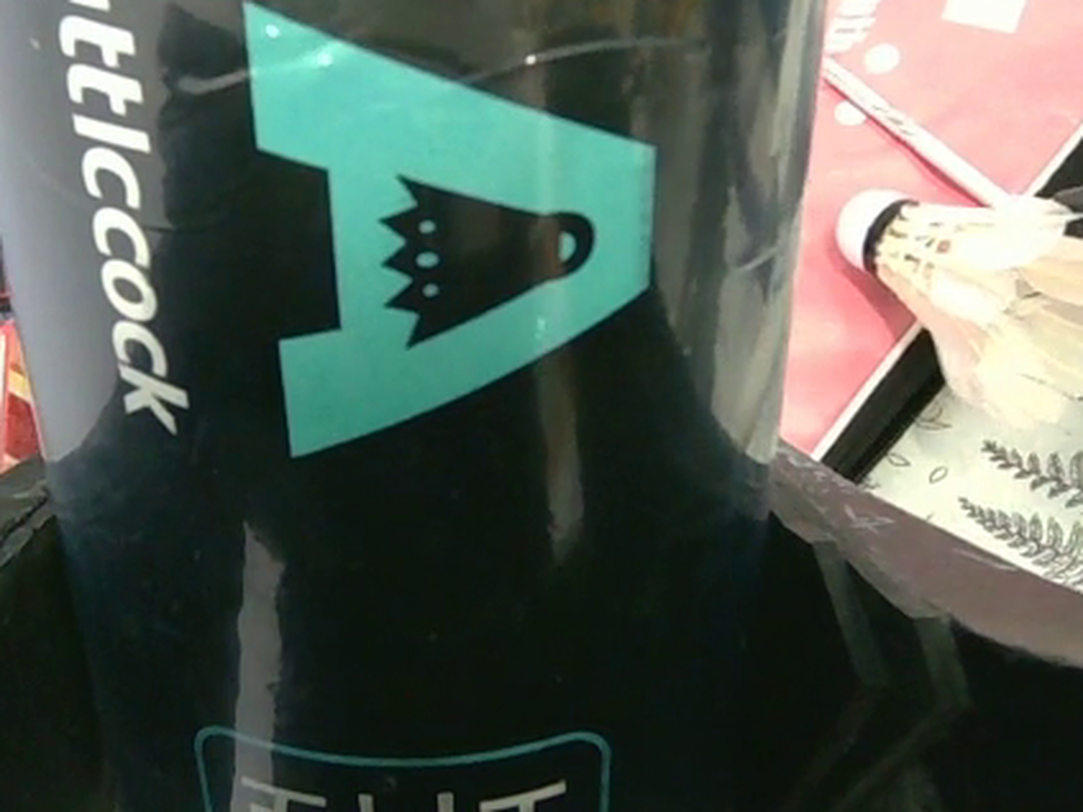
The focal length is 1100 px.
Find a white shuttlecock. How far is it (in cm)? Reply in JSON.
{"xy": [1030, 300], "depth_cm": 30.4}
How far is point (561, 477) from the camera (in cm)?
7.3
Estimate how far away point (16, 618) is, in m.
0.092
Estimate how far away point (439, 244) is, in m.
0.065
